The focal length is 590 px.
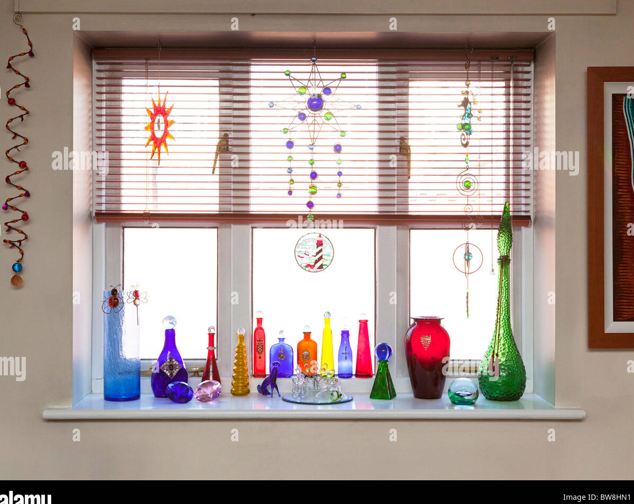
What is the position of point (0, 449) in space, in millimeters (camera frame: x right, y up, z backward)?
(-986, -617, -1814)

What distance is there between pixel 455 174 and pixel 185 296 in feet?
3.44

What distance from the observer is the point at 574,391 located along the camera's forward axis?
1.84m

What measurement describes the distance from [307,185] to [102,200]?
711 mm

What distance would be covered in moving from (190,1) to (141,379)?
1.29 meters

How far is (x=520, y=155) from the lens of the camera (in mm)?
2059

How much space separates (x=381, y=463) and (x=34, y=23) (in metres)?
1.75

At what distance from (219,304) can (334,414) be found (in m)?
0.59

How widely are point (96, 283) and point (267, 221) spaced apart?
0.64 meters

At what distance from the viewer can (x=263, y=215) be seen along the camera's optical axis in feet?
6.60

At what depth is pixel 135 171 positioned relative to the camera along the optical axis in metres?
2.04

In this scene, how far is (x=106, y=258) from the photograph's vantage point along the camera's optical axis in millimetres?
2077

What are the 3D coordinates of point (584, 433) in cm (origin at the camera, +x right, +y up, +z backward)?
(83, -57, -182)

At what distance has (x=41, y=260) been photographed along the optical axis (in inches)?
72.5

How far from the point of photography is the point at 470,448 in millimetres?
1805

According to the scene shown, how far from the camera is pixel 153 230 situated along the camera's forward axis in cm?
210

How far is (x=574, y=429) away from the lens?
71.6 inches

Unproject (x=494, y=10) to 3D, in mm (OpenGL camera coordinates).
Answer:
(562, 766, -1863)
